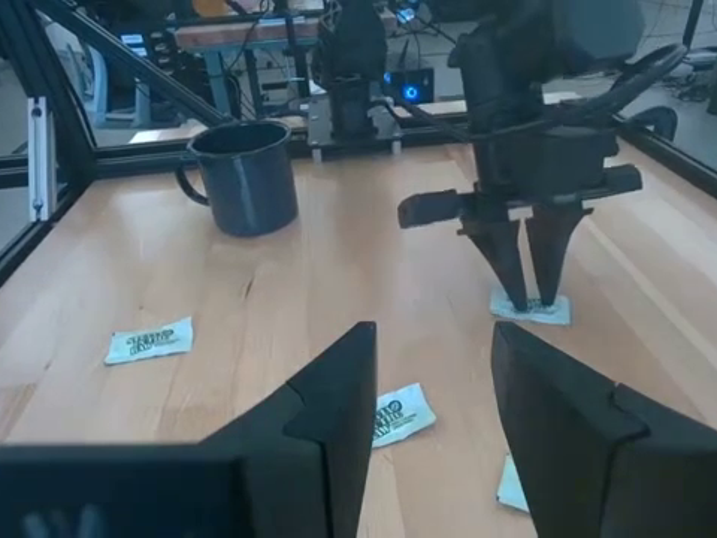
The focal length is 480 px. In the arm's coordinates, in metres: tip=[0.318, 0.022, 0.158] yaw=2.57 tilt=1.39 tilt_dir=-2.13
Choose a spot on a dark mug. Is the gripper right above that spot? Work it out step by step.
Dark mug: at (265, 180)
Spot straight below the gripper: below the image
Offset right in the image ≈ -0.148 m
Offset up in the image ≈ 0.371 m
Image right, in the arm's axes = (cos(yaw), sin(yaw)) = (cos(2.57), sin(2.57)) = (-0.841, 0.541)
Image up, in the arm's axes = (-sin(yaw), cos(yaw)) = (-0.541, -0.841)
Move = offset right * image right + offset up * image up = -0.148 * (-0.841, 0.541) + 0.371 * (-0.541, -0.841) = (-0.076, -0.392) m
Goal = tip + move = (0.318, 0.022) + (-0.076, -0.392) = (0.242, -0.370) m
Length of the move = sqrt((-0.076)^2 + (-0.392)^2) = 0.399 m
Lined up (within 0.02 m)? 0.399 >= 0.02, so no
